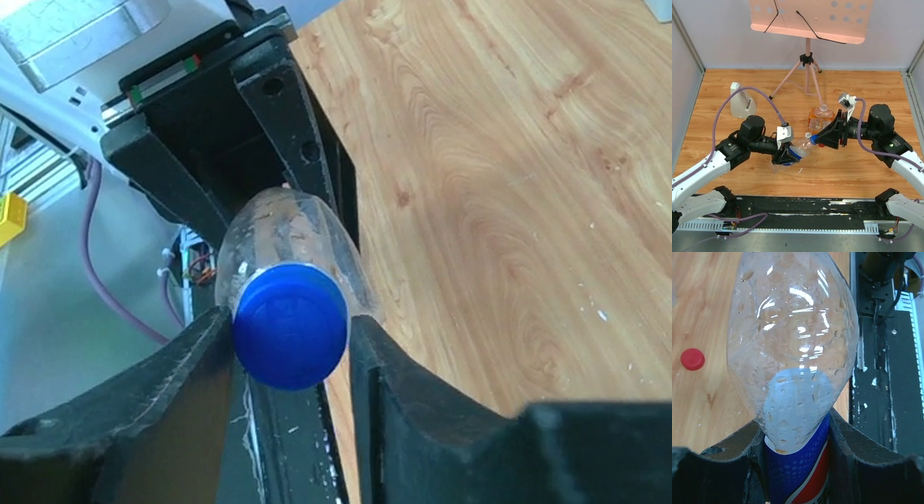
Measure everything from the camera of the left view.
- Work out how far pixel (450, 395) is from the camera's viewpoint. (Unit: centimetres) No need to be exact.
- 9cm
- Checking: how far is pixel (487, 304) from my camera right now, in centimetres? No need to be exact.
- 43cm
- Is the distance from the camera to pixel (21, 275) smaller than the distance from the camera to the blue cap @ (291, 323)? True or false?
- false
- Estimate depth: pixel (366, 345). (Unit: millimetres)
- 115mm
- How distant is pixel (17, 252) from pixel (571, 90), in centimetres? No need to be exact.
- 78cm
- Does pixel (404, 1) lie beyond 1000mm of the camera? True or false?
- false
